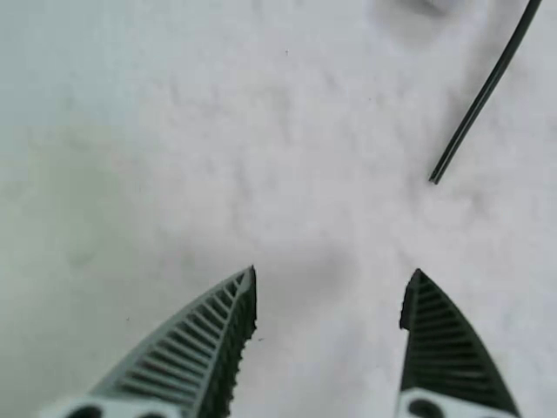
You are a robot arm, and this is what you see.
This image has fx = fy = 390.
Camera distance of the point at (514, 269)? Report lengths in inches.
5.6 in
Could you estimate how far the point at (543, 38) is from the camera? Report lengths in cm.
14.8 cm
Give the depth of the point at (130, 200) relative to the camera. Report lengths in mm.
174 mm
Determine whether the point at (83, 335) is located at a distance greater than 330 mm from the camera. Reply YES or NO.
NO
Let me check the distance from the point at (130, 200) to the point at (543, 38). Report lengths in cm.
17.8 cm
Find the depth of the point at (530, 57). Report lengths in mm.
149 mm
